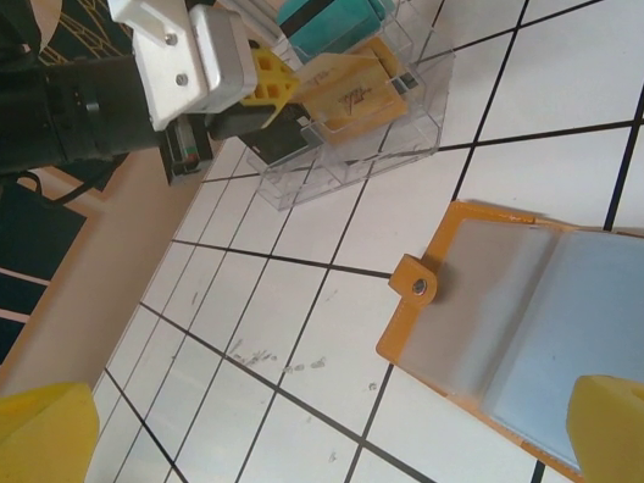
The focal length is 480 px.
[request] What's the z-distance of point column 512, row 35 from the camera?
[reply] Looks like 0.341 meters.
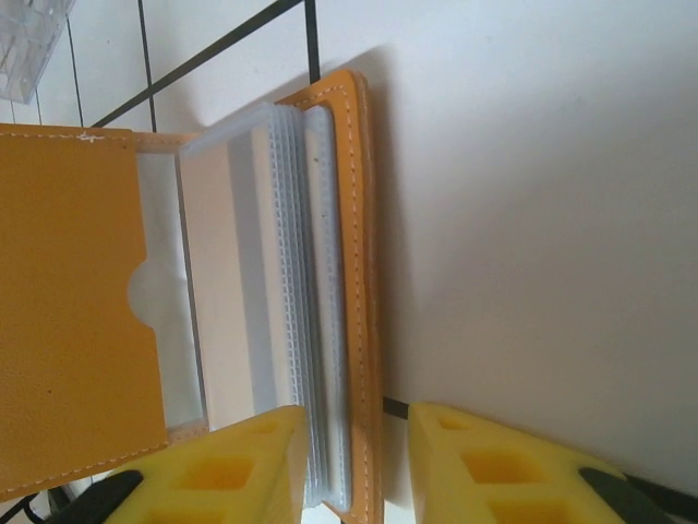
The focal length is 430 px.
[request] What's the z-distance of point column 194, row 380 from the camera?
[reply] Looks like 0.152 meters.
